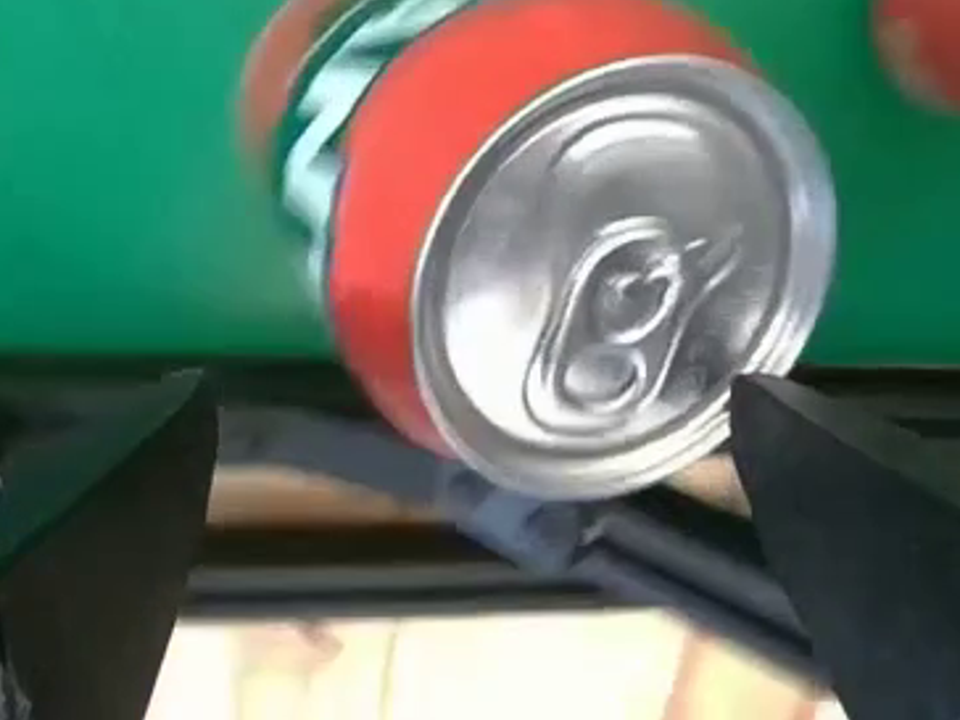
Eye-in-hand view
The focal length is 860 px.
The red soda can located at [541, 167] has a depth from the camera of 0.10 meters.
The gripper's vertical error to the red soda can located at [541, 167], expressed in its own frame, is 0.03 meters up.
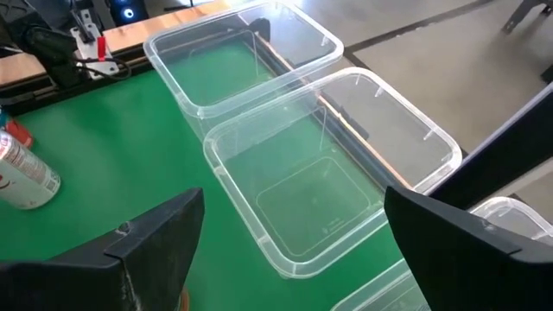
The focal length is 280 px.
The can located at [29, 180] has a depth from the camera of 0.38 meters.
